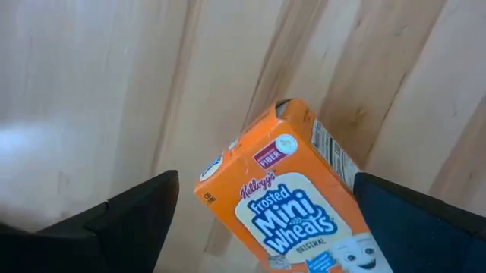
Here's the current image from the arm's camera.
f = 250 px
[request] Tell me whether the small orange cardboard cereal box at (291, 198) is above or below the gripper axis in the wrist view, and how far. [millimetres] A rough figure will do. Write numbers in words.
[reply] five millimetres down
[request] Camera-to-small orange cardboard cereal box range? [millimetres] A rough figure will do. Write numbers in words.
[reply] one hundred seven millimetres
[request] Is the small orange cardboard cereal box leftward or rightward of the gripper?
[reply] right
